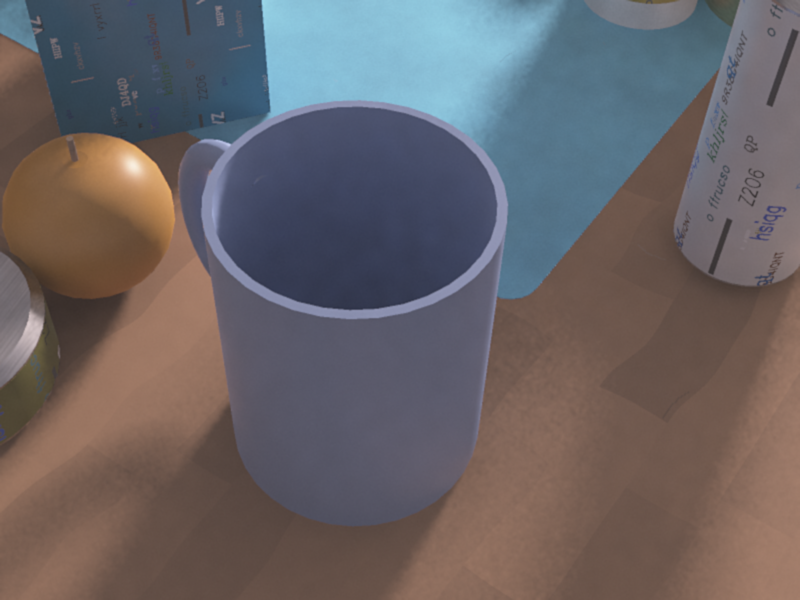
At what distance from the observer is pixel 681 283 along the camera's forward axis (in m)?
0.465

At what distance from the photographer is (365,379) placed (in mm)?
327

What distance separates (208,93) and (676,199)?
207 millimetres

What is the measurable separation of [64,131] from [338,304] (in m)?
0.151

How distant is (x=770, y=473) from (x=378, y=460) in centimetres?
14.6

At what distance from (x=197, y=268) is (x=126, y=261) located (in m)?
0.046

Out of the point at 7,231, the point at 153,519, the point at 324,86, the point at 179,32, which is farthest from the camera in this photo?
the point at 324,86

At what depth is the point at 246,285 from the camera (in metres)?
0.313

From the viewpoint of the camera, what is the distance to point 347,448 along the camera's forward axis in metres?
0.355

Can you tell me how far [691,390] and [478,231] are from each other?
0.393 ft

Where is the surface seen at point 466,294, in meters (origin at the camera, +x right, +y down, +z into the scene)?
(0.018, -0.002, 0.319)

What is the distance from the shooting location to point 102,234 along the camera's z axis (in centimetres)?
41.3

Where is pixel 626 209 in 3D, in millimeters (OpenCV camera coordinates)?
(96, -38, 491)

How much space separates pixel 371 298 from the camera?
432mm

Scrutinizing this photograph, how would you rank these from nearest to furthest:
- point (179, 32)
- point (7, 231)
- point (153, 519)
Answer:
point (153, 519), point (7, 231), point (179, 32)

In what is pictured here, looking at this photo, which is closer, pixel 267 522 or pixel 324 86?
pixel 267 522

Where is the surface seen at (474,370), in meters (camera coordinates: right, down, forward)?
(0.023, 0.022, 0.358)

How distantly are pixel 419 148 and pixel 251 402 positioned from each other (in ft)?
0.314

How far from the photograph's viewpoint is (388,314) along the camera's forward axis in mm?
308

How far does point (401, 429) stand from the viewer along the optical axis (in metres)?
0.351

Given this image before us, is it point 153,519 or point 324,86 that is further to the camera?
point 324,86

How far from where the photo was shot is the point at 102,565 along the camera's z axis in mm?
380
